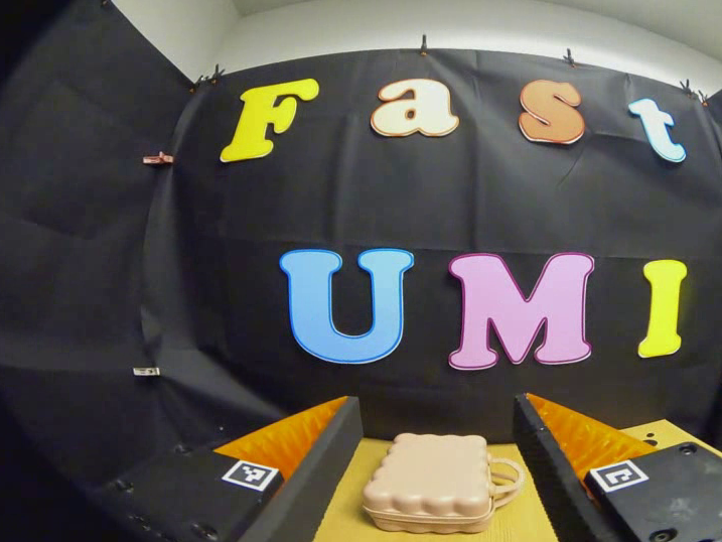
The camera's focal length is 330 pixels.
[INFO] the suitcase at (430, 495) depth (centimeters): 39.9
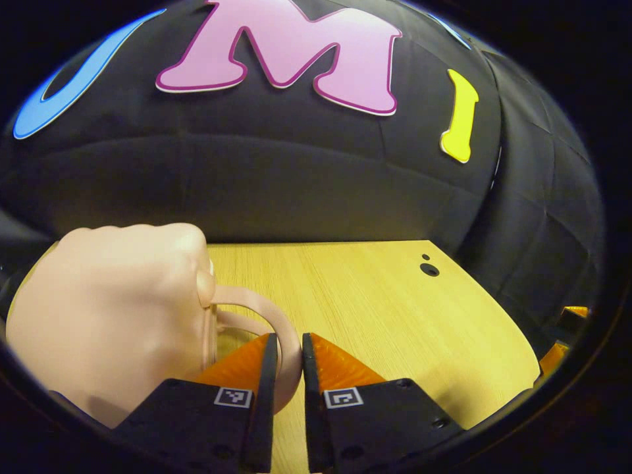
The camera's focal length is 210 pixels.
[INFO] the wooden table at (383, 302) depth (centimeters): 35.4
